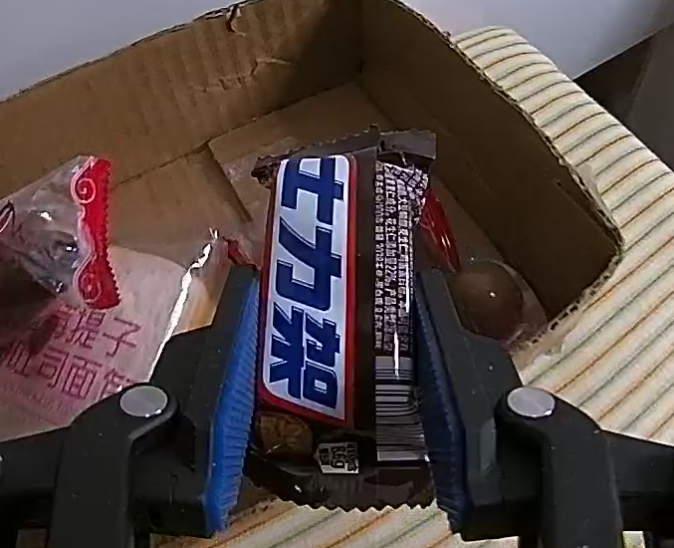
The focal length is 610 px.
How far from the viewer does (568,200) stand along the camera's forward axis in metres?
0.185

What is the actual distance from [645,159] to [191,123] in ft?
0.685

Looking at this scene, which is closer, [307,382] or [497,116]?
[307,382]

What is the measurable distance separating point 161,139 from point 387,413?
0.189 metres

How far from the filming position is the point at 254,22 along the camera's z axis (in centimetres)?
23.6

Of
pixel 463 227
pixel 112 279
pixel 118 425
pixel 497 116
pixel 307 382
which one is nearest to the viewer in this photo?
pixel 118 425

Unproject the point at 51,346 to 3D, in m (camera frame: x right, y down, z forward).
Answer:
(-0.086, 0.025, 0.172)

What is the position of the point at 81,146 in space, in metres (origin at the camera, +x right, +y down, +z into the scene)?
(-0.107, -0.049, 0.237)

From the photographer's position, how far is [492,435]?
0.081m

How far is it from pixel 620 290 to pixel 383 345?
0.160m

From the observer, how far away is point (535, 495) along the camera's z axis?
7.2 cm

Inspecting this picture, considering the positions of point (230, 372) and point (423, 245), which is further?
point (423, 245)

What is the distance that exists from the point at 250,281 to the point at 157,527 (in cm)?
5.1

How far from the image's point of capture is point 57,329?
0.570ft

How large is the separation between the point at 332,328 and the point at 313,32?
0.182 m

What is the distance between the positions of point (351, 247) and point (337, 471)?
0.138ft

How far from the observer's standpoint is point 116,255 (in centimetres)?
19.1

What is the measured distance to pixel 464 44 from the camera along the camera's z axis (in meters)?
0.300

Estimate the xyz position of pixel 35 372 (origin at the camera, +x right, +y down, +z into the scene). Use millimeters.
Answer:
(-90, 34, 170)

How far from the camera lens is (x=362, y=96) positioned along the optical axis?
0.910 feet

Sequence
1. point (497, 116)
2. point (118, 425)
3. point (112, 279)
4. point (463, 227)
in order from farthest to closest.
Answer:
1. point (463, 227)
2. point (497, 116)
3. point (112, 279)
4. point (118, 425)

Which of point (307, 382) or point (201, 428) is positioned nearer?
point (201, 428)

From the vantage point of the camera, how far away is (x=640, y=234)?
24.0 cm
